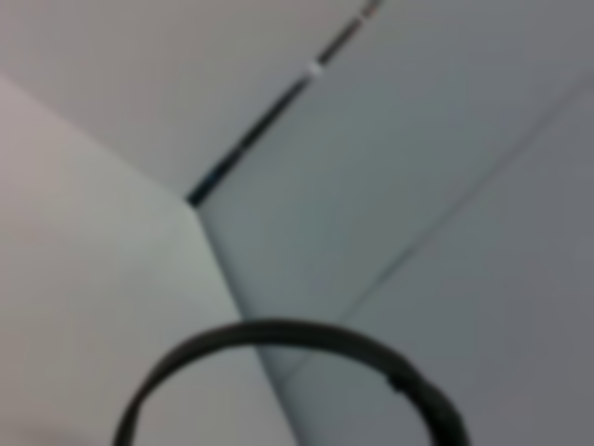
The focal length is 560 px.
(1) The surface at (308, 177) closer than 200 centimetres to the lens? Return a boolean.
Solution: true
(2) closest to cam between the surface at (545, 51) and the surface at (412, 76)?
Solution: the surface at (545, 51)
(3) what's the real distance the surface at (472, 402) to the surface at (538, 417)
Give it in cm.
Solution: 5.1 centimetres
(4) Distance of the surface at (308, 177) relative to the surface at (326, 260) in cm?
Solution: 14.4 centimetres
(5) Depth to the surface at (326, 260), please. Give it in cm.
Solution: 63.1 centimetres
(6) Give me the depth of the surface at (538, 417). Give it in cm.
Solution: 40.2 centimetres
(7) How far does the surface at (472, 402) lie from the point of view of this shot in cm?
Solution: 43.9 centimetres
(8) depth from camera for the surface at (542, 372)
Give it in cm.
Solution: 41.5 centimetres
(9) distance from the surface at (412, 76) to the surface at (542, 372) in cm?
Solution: 39.7 centimetres
